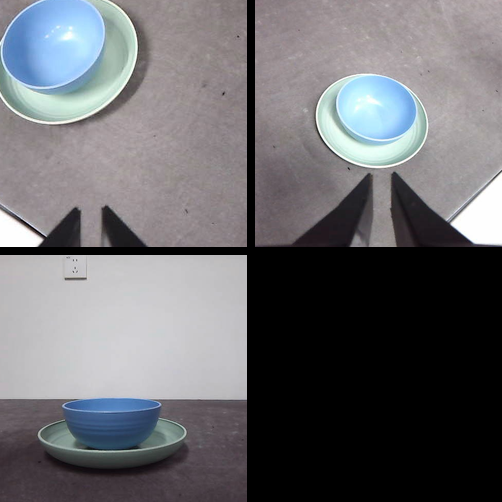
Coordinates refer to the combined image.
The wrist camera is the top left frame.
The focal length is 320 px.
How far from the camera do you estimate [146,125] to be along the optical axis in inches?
15.84

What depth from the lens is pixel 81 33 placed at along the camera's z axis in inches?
17.43

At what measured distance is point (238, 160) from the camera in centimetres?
37.4

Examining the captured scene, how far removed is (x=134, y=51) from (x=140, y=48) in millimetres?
21

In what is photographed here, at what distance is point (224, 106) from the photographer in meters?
0.400

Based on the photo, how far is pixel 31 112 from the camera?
0.419 m

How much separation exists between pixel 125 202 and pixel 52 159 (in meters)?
0.106

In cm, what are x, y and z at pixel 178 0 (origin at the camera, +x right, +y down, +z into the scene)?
(7.4, -16.8, 46.8)

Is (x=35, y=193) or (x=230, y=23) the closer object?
(x=35, y=193)

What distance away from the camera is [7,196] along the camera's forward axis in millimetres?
391

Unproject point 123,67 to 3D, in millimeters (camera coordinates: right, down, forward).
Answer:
(-1, -73, 430)

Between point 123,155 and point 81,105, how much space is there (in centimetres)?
8.6

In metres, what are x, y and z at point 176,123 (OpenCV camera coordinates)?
(0.063, 0.001, 0.398)

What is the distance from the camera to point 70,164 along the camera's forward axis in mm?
396

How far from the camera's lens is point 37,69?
1.443 ft

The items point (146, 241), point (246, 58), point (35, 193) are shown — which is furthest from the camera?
point (246, 58)

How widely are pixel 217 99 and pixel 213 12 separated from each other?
5.01 inches

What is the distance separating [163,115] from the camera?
40.4cm

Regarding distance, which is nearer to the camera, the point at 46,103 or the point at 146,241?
the point at 146,241

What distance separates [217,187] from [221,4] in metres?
0.246

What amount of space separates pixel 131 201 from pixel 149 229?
0.035m

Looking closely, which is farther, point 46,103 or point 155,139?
point 46,103

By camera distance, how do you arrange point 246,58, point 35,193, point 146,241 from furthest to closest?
1. point 246,58
2. point 35,193
3. point 146,241
